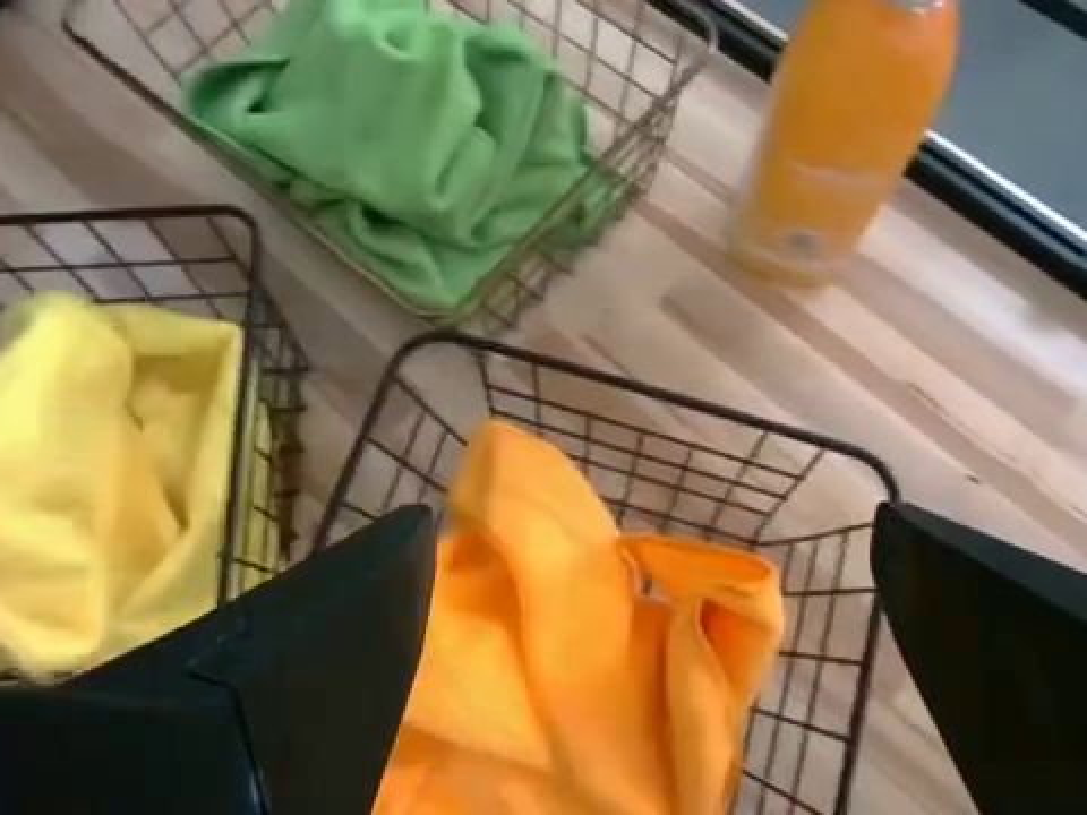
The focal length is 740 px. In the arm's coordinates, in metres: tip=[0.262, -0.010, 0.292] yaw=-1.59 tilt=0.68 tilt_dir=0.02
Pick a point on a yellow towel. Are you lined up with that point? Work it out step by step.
Yellow towel: pixel (39, 505)
Spot straight below the gripper: (634, 614)
Offset right in the image ≈ -0.246 m
Offset up in the image ≈ 0.040 m
Image right, in the arm's axes = (cos(yaw), sin(yaw)) = (cos(-1.59), sin(-1.59)) = (-0.019, -1.000)
Image up, in the arm's axes = (-sin(yaw), cos(yaw)) = (1.000, -0.019)
Move = offset right × image right + offset up × image up = -0.246 × (-0.019, -1.000) + 0.040 × (1.000, -0.019) = (0.045, 0.245) m
Goal = tip + move = (0.262, -0.010) + (0.045, 0.245) = (0.307, 0.235) m
Distance to move = √(0.045² + 0.245²) = 0.249 m
Lined up (within 0.02 m)? 0.249 ≥ 0.02, so no
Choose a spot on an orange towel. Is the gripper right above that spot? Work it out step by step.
Orange towel: pixel (587, 682)
Spot straight below the gripper: (634, 614)
Offset right in the image ≈ -0.020 m
Offset up in the image ≈ -0.029 m
Image right, in the arm's axes = (cos(yaw), sin(yaw)) = (cos(-1.59), sin(-1.59)) = (-0.019, -1.000)
Image up, in the arm's axes = (-sin(yaw), cos(yaw)) = (1.000, -0.019)
Move = offset right × image right + offset up × image up = -0.020 × (-0.019, -1.000) + (-0.029) × (1.000, -0.019) = (-0.029, 0.021) m
Goal = tip + move = (0.262, -0.010) + (-0.029, 0.021) = (0.233, 0.011) m
Distance to move = √((-0.029)² + 0.021²) = 0.036 m
Lined up (within 0.02 m)? 0.036 ≥ 0.02, so no
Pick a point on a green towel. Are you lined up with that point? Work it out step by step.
Green towel: pixel (395, 109)
Spot straight below the gripper: (634, 614)
Offset right in the image ≈ -0.117 m
Offset up in the image ≈ 0.245 m
Image right, in the arm's axes = (cos(yaw), sin(yaw)) = (cos(-1.59), sin(-1.59)) = (-0.019, -1.000)
Image up, in the arm's axes = (-sin(yaw), cos(yaw)) = (1.000, -0.019)
Move = offset right × image right + offset up × image up = -0.117 × (-0.019, -1.000) + 0.245 × (1.000, -0.019) = (0.247, 0.112) m
Goal = tip + move = (0.262, -0.010) + (0.247, 0.112) = (0.509, 0.102) m
Distance to move = √(0.247² + 0.112²) = 0.271 m
Lined up (within 0.02 m)? 0.271 ≥ 0.02, so no
